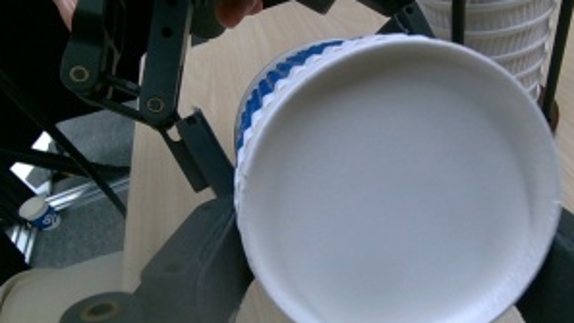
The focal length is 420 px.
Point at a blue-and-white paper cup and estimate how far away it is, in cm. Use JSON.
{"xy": [397, 186], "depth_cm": 7.6}
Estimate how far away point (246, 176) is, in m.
0.072
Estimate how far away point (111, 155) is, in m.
1.508
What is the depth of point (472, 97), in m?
0.073
